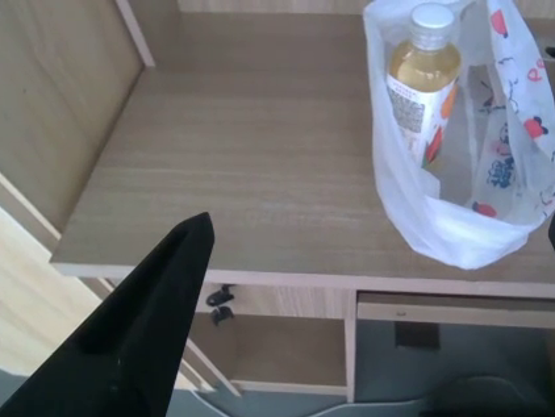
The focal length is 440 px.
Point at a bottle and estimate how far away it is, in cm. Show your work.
Position in the image: (425, 63)
Endpoints: (386, 78), (455, 89)
Size in the image = √((455 - 386)² + (89 - 78)²) = 70 px
True size ≈ 6.4 cm
Distance from the camera = focal length × true size / size in the image = 440 × 6.4 / 70 = 40.2 cm
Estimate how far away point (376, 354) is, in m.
1.100
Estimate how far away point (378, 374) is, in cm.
107.4
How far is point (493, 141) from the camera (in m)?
0.511
